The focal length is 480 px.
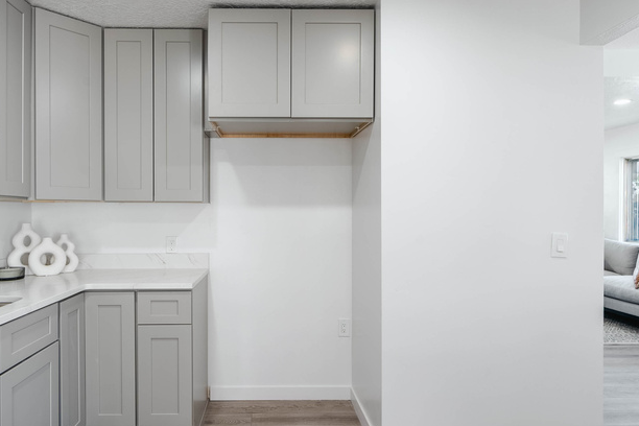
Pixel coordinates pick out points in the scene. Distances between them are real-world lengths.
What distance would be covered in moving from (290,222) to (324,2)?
1367mm

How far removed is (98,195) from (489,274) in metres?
2.22

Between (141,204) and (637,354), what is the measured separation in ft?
14.5

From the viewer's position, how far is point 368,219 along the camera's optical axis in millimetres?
2756

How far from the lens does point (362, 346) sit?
9.57 ft

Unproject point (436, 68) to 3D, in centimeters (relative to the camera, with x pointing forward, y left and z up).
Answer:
(248, -58, 72)

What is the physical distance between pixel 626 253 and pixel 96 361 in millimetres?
6134

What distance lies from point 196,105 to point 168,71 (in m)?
0.26

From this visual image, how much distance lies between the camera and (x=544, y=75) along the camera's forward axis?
99.1 inches

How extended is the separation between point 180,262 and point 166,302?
70 cm

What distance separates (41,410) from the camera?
1.97 m

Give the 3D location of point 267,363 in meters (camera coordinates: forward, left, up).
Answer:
(3.23, 0.36, -1.03)

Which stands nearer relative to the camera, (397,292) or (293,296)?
(397,292)

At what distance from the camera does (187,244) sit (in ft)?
10.5

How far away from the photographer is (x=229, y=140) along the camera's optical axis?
319cm

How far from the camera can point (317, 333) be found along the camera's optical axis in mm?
3263

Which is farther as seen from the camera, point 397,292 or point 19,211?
point 19,211

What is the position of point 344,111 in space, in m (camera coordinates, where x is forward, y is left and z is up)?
(2.57, -0.12, 0.53)

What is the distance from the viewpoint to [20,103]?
239cm

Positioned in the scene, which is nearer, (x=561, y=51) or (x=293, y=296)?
(x=561, y=51)

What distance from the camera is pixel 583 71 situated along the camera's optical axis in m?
2.53
